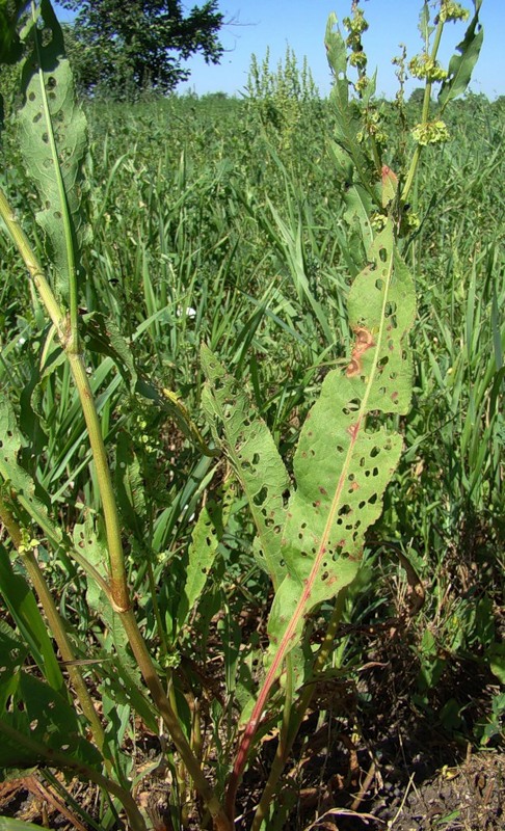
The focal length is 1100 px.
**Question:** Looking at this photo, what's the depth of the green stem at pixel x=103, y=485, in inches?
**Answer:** Roughly 19.7 in.

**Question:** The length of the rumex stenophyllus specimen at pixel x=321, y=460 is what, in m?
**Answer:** Looks like 0.327 m.

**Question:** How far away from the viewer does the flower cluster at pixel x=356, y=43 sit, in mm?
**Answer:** Looks like 618 mm.

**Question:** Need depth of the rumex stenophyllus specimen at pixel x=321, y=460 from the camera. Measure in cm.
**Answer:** Approximately 56.4 cm.

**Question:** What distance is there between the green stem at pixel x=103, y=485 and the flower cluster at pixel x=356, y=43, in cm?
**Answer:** Just about 29.7 cm.

